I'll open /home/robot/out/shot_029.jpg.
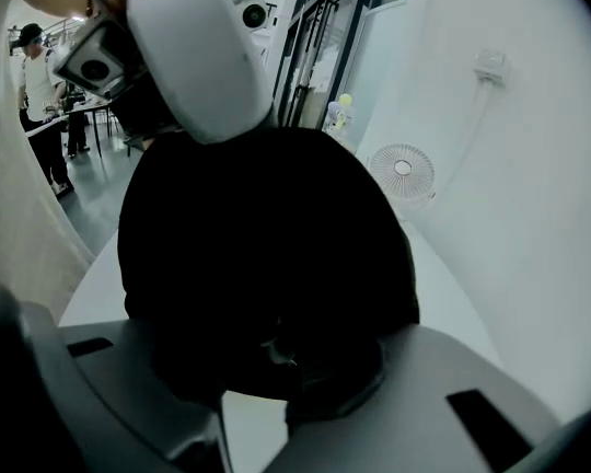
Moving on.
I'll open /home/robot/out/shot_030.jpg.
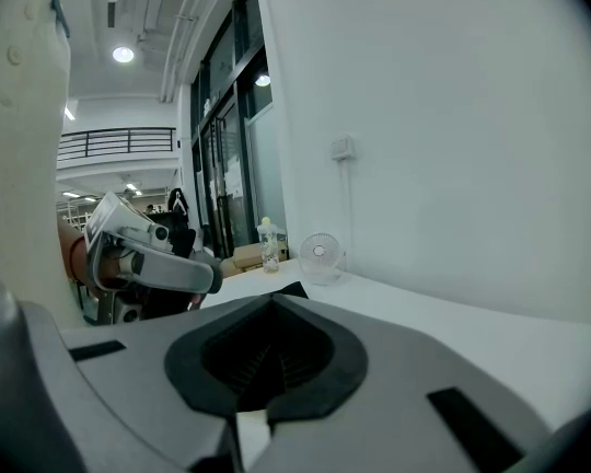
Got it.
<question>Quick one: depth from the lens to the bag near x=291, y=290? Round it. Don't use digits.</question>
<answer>Twenty-two inches.</answer>
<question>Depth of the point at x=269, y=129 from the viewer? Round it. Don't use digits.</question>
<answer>Fifty-three inches.</answer>
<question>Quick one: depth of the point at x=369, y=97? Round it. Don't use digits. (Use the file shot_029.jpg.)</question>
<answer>Thirty-five inches.</answer>
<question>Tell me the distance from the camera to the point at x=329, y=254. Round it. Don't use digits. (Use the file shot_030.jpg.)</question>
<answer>Twenty-three inches.</answer>
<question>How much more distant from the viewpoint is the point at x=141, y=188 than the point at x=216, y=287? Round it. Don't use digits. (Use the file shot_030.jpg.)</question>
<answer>One hundred twenty-six inches.</answer>
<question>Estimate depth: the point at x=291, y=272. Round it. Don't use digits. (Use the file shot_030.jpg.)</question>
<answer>Twenty-nine inches.</answer>
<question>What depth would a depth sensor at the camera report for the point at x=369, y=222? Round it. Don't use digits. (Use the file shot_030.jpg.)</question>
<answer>Twenty-five inches.</answer>
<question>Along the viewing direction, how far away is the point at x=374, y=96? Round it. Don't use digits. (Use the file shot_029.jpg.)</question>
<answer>Thirty-three inches.</answer>
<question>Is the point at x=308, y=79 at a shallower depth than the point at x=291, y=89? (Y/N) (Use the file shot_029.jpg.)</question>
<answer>Y.</answer>
